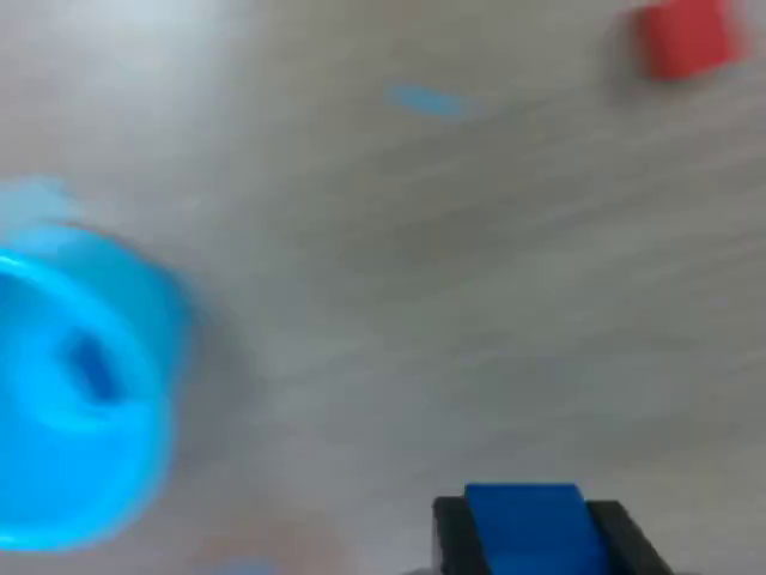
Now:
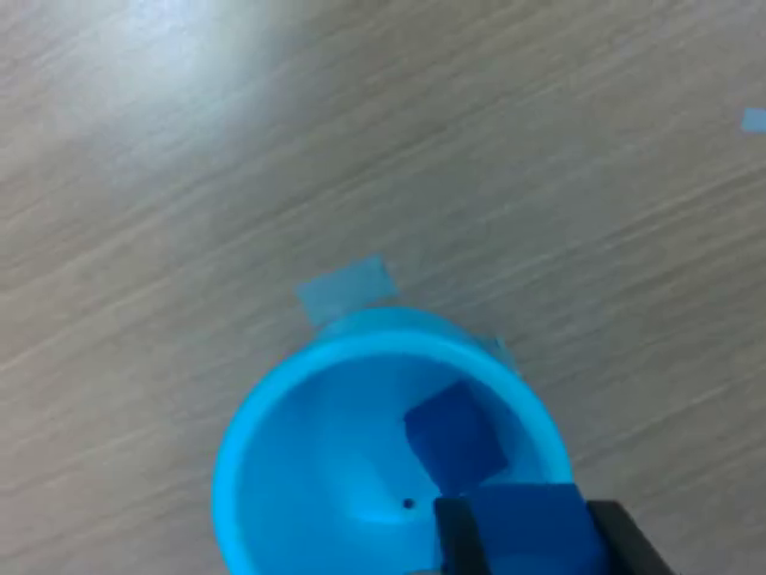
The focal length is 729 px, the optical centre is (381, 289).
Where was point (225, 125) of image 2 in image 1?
out of view
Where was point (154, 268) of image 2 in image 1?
out of view
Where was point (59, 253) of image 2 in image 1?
out of view
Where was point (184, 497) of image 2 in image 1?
out of view
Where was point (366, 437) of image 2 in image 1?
[18, 340]
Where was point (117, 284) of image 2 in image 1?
out of view
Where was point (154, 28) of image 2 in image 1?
out of view
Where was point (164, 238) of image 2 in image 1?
out of view
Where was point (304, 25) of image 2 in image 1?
out of view
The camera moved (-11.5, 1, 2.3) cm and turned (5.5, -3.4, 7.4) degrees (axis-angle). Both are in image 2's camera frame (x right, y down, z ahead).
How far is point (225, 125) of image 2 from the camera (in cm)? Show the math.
Same point in image 1: out of view, so can't triangulate
Depth by eye ≈ 25.6 cm
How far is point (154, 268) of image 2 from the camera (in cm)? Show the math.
Same point in image 1: out of view, so can't triangulate
Depth by eye ≈ 26.6 cm
